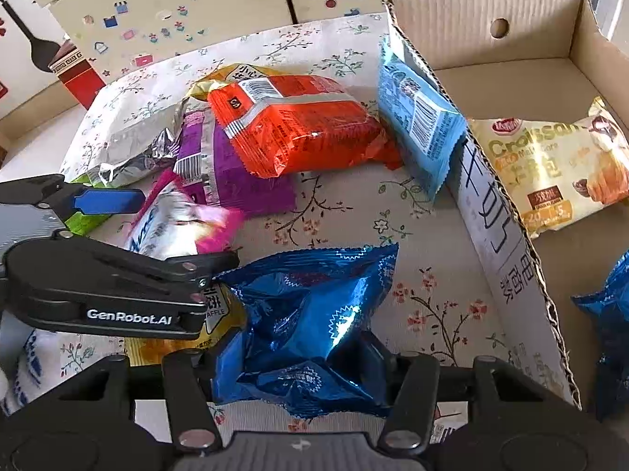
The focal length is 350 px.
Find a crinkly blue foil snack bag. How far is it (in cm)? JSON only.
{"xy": [309, 303], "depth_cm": 13.4}
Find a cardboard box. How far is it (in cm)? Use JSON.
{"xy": [545, 71], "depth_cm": 21.3}
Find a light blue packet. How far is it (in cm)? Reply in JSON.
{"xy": [423, 121], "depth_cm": 16.4}
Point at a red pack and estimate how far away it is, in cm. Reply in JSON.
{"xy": [286, 124], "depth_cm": 18.2}
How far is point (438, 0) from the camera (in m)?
0.176
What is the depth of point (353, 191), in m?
0.217
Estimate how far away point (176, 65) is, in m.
0.346
